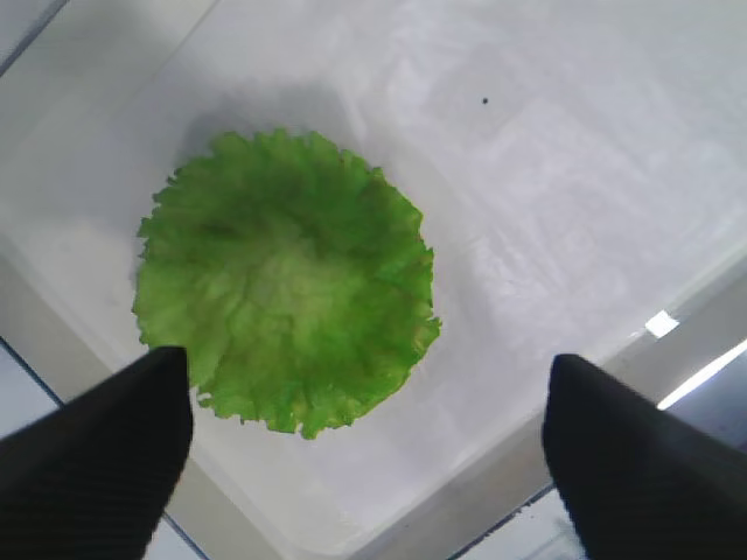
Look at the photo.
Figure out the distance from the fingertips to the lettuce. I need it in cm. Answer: approx. 10.4 centimeters
